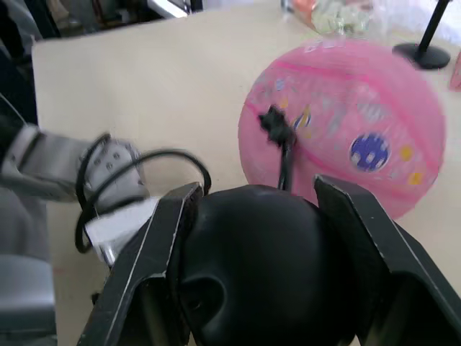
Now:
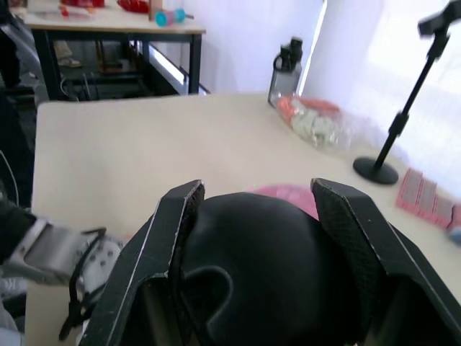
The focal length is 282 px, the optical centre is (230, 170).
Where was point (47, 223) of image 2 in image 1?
[38, 132]
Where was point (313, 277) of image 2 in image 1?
on the gripper
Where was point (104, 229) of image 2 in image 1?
[108, 135]
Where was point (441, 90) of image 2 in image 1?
out of view
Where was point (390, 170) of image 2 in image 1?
[439, 52]
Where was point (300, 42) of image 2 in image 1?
out of view
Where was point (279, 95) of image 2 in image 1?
out of view
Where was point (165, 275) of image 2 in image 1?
on the gripper
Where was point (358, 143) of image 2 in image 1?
[395, 29]
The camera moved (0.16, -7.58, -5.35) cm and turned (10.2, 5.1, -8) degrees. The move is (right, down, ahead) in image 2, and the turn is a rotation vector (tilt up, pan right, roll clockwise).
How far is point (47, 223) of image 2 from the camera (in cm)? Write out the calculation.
Match in image 1: (38, 132)
Lens distortion: small
With the camera's turn undone = (38, 132) rotated by (-10.2, -5.1, 8) degrees = (7, 152)
Parallax in y = 152 - 223 = -71 px
Pixels from centre = 152 - 170 = -18 px
Depth = (focal length * move down - pixels from centre * move ahead) / parallax = (282 * (-7.58) - (-18) * (-5.35)) / (-71) = (-2137.56 - 96.3) / (-71) = -2233.86 / (-71) = 31.5 cm
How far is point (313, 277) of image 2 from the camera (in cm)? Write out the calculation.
Match in image 1: it moves with the camera, so can't triangulate
Depth ~ 6.4 cm
